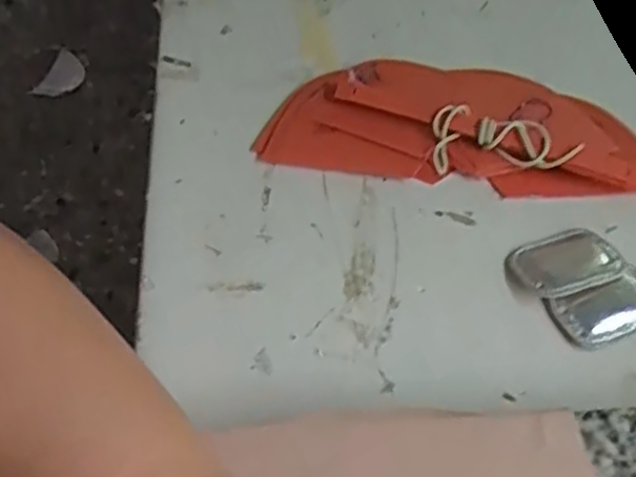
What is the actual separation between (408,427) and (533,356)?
8.4cm

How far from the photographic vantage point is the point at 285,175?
0.38m

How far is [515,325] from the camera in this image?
33.2cm

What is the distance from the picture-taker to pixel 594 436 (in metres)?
0.28

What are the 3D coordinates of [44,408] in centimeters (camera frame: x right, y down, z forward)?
(-7.4, 4.6, 19.7)

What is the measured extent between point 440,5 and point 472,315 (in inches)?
8.62

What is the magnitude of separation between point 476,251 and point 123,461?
21.3 centimetres

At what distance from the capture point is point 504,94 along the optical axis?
1.337 ft

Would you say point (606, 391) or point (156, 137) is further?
point (156, 137)

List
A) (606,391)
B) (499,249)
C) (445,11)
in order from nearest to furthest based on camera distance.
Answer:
1. (606,391)
2. (499,249)
3. (445,11)

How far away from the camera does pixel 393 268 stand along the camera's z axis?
1.141 feet

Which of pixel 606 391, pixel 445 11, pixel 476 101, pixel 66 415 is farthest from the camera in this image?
pixel 445 11

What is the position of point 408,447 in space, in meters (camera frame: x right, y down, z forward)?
(0.032, 0.073, 0.262)

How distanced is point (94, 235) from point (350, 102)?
2.978 ft

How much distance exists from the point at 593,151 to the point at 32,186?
1202 mm

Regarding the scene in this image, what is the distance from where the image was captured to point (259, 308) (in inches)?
12.90

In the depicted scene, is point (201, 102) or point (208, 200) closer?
point (208, 200)

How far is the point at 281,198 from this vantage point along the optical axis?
0.37 meters

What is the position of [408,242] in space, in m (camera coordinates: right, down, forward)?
(0.043, 0.002, 0.357)

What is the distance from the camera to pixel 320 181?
1.232 ft

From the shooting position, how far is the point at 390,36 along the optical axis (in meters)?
0.45

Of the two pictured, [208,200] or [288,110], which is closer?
[208,200]

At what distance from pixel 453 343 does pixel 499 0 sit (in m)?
0.25
